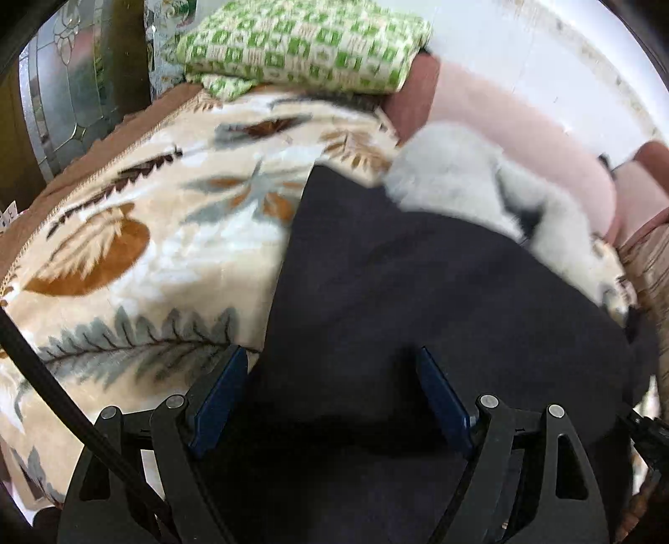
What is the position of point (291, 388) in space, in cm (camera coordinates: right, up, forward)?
(-2.2, -5.6, 12.3)

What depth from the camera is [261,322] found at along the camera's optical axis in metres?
0.17

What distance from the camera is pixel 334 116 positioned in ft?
1.29

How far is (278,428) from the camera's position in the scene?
0.11 metres

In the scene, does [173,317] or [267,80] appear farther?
[267,80]

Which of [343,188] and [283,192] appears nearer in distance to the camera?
[343,188]

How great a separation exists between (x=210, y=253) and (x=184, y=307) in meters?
0.05

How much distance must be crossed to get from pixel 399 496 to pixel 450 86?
2.020ft

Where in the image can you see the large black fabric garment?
(418, 272)

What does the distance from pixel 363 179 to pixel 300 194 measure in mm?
96

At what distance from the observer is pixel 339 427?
112mm

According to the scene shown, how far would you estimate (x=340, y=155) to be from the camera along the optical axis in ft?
1.07

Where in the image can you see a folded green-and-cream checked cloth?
(301, 46)

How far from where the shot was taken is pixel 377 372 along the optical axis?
0.12 metres

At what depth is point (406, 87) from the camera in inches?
15.81

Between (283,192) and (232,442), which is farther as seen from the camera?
(283,192)

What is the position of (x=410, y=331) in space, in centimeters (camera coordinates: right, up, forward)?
(4.2, -2.8, 13.5)

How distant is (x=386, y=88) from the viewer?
35.5 cm

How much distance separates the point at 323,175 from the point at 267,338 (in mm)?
129
